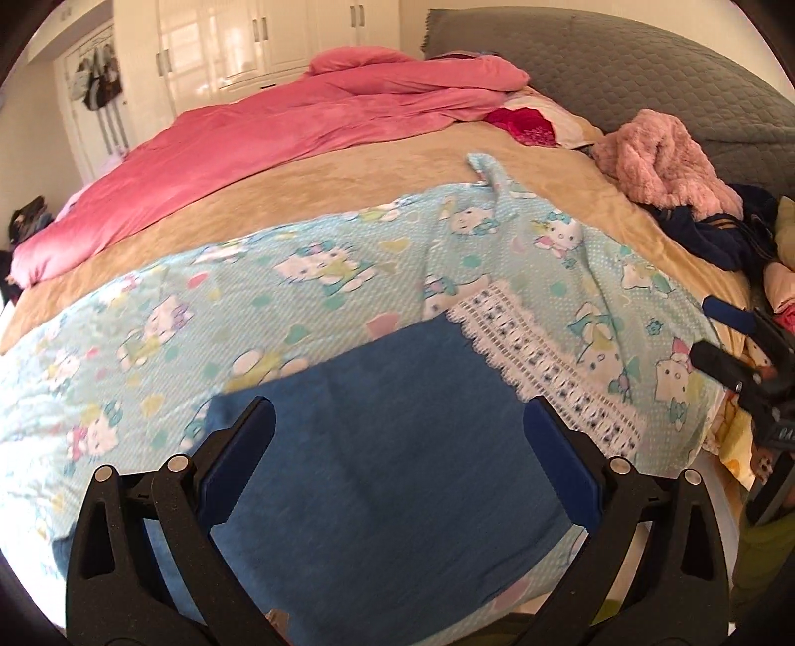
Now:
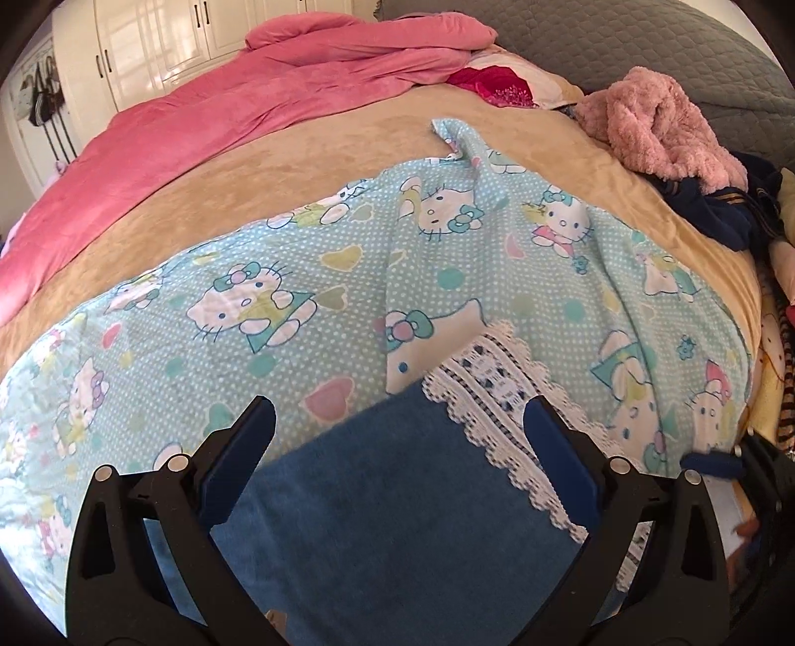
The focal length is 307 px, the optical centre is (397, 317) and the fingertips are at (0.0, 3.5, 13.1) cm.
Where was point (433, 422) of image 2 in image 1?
[452, 334]
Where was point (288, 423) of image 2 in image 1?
[353, 335]
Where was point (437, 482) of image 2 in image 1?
[452, 371]
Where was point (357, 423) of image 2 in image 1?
[403, 332]
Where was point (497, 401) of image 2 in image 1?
[496, 328]
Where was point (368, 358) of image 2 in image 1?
[412, 302]
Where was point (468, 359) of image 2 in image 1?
[477, 298]
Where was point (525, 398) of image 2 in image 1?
[515, 328]
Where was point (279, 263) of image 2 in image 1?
[349, 243]
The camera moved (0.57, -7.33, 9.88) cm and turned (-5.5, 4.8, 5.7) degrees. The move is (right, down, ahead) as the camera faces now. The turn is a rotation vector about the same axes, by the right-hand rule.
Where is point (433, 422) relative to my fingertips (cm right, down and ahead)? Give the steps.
In image 1: (452, 334)
Lens distortion: small
Without the rotation = (452, 334) rotated by (5.5, -4.8, -5.7) degrees = (426, 300)
Shift in y = 300 − 422 = -122 px
Pixels from centre = 300 − 317 = -17 px
Depth = (focal length × move down − pixels from centre × move ahead) ÷ shift = (307 × (-7.33) − (-17) × 9.88) ÷ (-122) = (-2250.31 − (-167.96)) ÷ (-122) = -2082.35 ÷ (-122) = 17.1 cm
Right of the camera ≈ 2.1 cm
Down from the camera ≈ 6.1 cm
Offset = (right, down, depth) − fingertips = (2.1, 6.1, 17.1) − (0.0, 3.5, 13.1) = (2.1, 2.6, 4.0) cm
Between the fingers? no
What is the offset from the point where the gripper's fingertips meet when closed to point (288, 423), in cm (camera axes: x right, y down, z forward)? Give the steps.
In image 1: (353, 335)
Lens distortion: too large to triangulate
Depth ≈ 18.2 cm
Right of the camera ≈ -7.1 cm
Down from the camera ≈ 6.9 cm
Offset = (right, down, depth) − fingertips = (-7.1, 6.9, 18.2) − (0.0, 3.5, 13.1) = (-7.1, 3.4, 5.1) cm
Between the fingers? no
